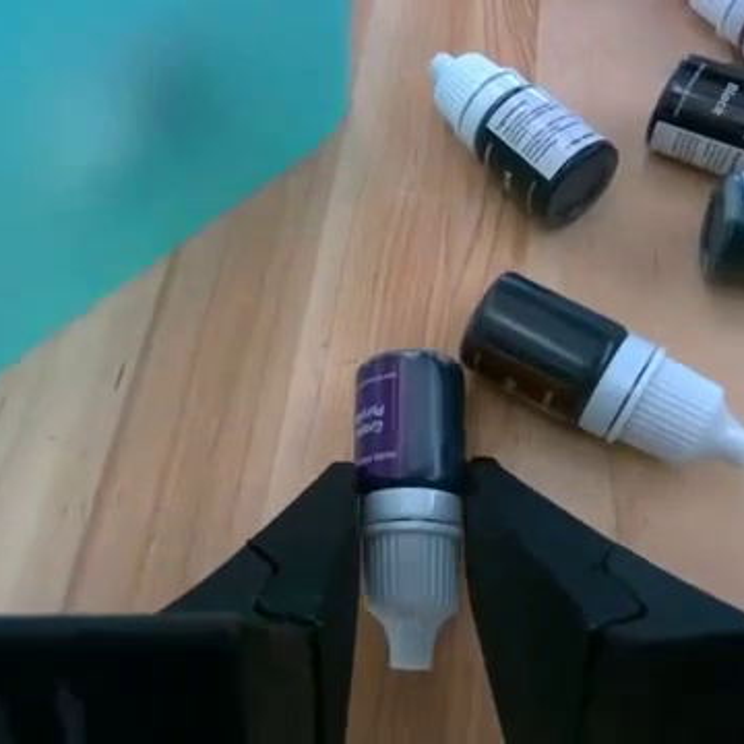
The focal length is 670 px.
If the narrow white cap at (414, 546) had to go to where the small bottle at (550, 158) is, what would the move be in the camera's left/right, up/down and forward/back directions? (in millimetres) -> 28mm right, 65mm up, 28mm forward.
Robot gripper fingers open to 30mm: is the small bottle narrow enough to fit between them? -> Yes.
